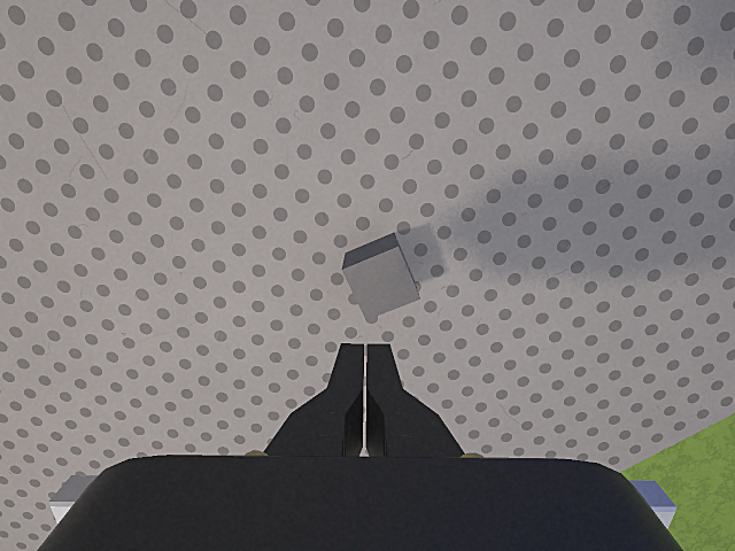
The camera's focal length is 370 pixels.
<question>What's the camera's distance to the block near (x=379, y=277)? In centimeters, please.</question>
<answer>16.8 centimeters</answer>
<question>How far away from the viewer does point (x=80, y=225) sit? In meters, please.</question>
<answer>0.188 meters</answer>
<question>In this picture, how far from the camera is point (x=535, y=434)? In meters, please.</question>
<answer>0.232 meters</answer>
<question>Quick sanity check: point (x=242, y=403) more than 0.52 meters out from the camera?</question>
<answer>no</answer>
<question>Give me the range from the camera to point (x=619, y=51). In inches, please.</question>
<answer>6.4 inches</answer>
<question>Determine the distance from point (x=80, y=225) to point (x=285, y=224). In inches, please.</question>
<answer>4.1 inches</answer>
